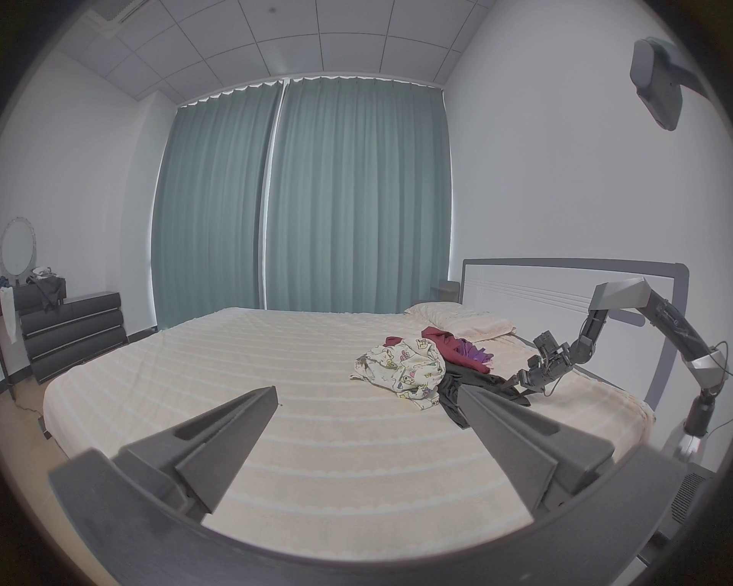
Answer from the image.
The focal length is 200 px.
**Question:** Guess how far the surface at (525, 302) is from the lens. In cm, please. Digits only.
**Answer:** 87

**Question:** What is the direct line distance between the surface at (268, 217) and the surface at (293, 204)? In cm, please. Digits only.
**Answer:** 26

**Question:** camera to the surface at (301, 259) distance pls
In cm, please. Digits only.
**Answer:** 176

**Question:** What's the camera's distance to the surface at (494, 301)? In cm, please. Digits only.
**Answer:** 114

